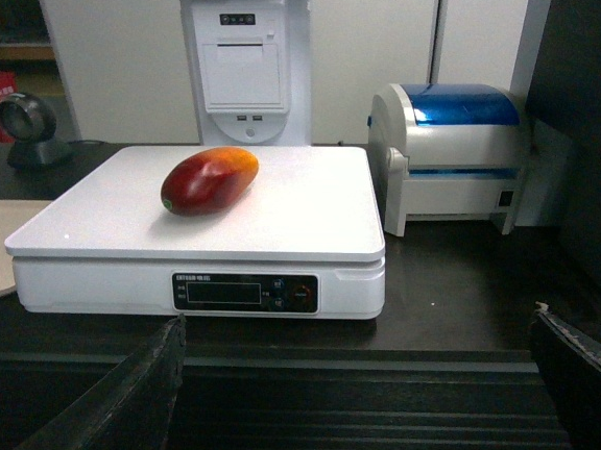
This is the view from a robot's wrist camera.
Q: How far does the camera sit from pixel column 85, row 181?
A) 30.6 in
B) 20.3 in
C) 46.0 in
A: B)
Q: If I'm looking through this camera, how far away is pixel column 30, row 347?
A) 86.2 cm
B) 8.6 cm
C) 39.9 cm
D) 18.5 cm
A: C)
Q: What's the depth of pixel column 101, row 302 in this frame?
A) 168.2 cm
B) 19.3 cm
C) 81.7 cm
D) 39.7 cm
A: D)
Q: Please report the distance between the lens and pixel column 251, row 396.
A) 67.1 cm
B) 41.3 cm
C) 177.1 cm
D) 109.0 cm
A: B)
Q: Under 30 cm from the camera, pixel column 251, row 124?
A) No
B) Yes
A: A)
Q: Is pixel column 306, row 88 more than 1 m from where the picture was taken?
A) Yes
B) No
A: B)
